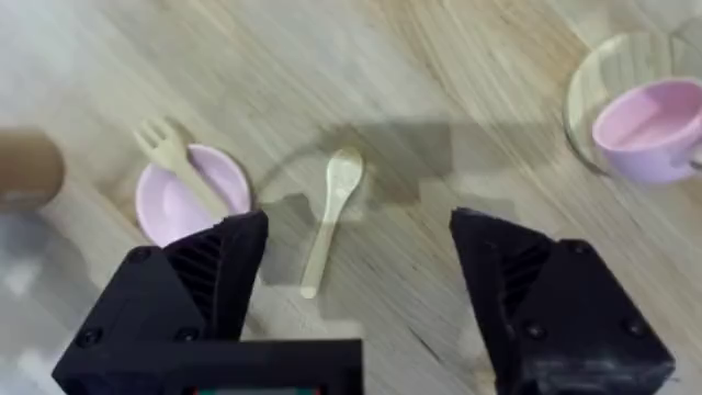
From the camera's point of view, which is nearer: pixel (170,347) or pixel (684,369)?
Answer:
pixel (170,347)
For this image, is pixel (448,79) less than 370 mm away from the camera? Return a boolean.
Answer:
true
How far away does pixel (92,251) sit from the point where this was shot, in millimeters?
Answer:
roughly 293 mm
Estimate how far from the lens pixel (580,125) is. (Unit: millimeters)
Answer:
roughly 274 mm
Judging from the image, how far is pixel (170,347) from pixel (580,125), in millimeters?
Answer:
roughly 275 mm
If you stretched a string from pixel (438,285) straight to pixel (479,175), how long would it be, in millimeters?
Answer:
roughly 85 mm
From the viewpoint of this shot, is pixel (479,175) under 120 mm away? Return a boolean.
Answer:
false
